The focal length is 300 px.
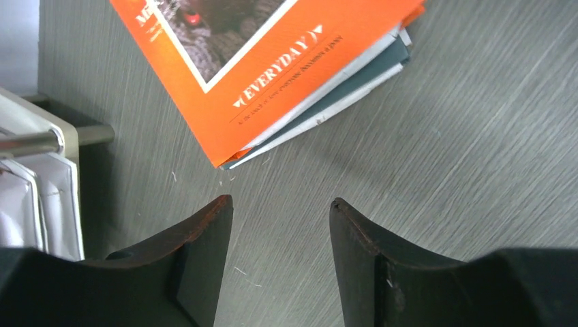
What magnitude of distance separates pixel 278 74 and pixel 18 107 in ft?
1.23

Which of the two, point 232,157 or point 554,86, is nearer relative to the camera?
point 554,86

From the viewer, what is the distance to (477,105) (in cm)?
19.7

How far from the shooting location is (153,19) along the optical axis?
8.89 inches

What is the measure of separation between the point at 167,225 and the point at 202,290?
31.3 cm

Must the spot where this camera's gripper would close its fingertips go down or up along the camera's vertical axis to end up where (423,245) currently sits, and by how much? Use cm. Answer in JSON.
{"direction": "down", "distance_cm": 4.5}

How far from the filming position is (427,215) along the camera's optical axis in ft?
0.75

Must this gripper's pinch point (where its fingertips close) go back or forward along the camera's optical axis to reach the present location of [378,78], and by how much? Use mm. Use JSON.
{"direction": "forward", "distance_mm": 49}

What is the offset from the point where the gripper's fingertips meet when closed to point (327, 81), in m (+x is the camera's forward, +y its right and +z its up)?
(0.031, 0.029, 0.071)

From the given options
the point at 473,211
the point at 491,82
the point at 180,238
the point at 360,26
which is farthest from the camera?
the point at 473,211

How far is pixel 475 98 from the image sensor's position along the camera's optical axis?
197 millimetres

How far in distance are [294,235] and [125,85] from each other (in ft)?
0.90

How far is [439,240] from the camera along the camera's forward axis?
8.97 inches

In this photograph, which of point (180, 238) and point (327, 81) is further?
point (327, 81)

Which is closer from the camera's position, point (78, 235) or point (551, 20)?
point (551, 20)

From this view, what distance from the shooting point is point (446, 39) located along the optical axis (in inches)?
7.77

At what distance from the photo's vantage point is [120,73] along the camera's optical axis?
0.36 metres

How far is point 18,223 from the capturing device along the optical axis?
297mm

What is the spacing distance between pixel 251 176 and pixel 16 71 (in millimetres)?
434

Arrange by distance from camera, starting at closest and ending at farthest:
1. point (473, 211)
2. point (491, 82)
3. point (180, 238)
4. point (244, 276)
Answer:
1. point (180, 238)
2. point (491, 82)
3. point (473, 211)
4. point (244, 276)

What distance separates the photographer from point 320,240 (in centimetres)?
27.9

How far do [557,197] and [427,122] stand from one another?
93mm

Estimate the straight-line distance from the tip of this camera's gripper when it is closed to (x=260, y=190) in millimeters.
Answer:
151

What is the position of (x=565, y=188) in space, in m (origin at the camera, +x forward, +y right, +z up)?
(0.185, 0.178, -0.013)

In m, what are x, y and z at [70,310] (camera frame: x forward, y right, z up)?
(0.043, -0.032, -0.021)

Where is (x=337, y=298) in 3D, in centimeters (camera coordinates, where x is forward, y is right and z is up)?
(28.4, 5.0, -12.7)

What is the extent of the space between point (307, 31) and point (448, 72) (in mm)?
103
